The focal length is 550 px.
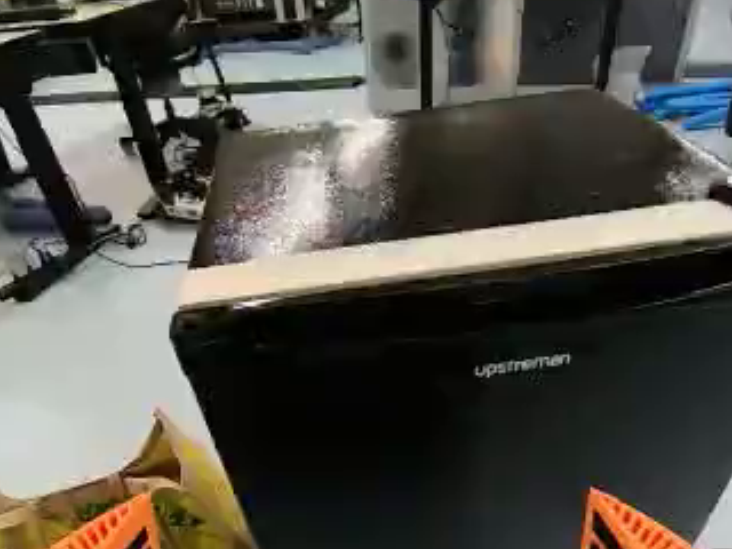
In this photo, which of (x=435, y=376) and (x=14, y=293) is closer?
(x=435, y=376)

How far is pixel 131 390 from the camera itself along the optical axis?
59.08 inches

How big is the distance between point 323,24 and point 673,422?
18.125 feet

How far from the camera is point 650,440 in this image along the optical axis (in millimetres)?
436

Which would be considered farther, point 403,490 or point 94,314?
point 94,314

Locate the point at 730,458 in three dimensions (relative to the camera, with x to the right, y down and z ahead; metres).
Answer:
(0.328, 0.163, 0.465)

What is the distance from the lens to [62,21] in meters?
1.84

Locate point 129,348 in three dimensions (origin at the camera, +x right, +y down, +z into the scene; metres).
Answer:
(-0.732, 0.231, 1.677)

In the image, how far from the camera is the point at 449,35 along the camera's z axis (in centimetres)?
320.0

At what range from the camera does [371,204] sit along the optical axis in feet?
1.55

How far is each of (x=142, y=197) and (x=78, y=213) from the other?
56.8 centimetres

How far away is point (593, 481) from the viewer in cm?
45.6

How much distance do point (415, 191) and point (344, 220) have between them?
0.248 feet

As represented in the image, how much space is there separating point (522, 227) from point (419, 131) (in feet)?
0.79

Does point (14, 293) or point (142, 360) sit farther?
point (14, 293)

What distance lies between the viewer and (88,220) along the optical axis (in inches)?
88.71

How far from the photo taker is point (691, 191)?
0.45 meters

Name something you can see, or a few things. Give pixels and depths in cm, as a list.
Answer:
- fridge (492, 481): 43.8 cm
